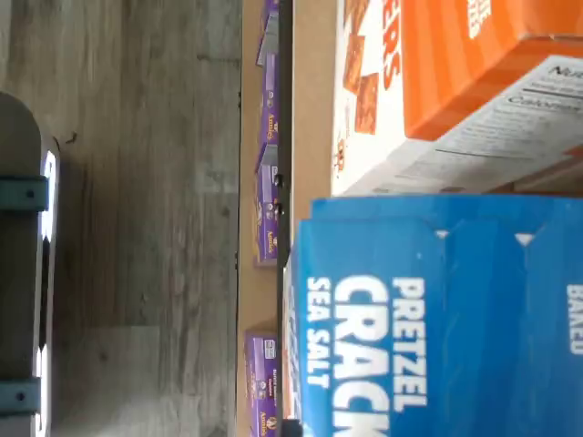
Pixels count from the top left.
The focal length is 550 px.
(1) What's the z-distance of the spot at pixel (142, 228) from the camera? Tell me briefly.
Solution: The z-distance from the camera to the spot at pixel (142, 228) is 1.018 metres.
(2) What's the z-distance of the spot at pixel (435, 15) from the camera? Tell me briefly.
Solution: The z-distance from the camera to the spot at pixel (435, 15) is 0.177 metres.
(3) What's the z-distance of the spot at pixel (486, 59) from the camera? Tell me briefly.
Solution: The z-distance from the camera to the spot at pixel (486, 59) is 0.144 metres.
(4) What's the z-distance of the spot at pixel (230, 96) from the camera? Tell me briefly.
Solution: The z-distance from the camera to the spot at pixel (230, 96) is 1.082 metres.
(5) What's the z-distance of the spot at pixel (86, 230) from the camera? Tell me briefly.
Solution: The z-distance from the camera to the spot at pixel (86, 230) is 1.002 metres.
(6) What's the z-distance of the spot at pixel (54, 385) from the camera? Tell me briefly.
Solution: The z-distance from the camera to the spot at pixel (54, 385) is 0.957 metres.
